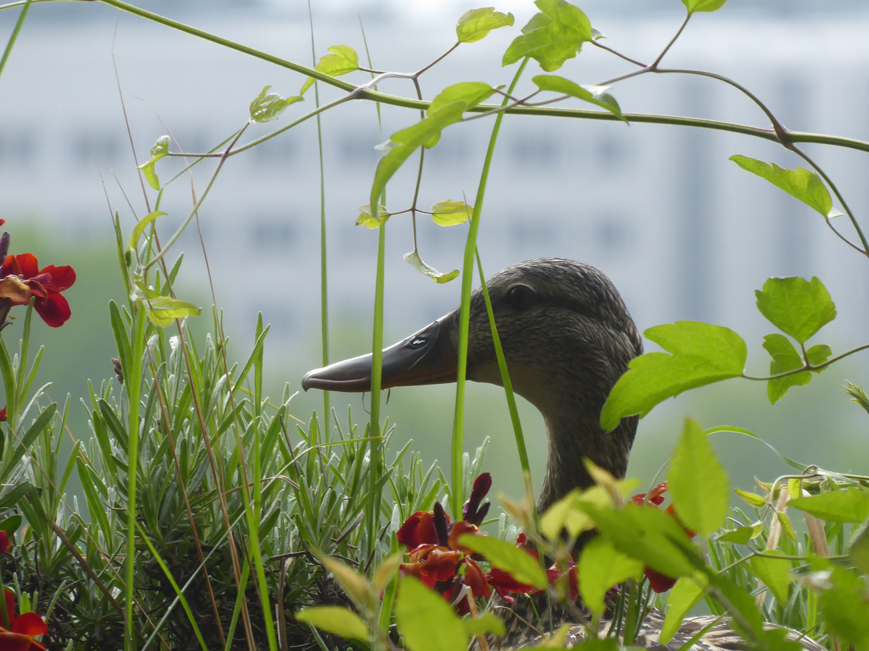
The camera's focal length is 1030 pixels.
I need to know which of the green leaf at (675, 367) and the green grass blade at (464, 310) is farther from the camera.
the green grass blade
What would a ruler say the green leaf at (675, 367) is, lengthwise?
2 inches
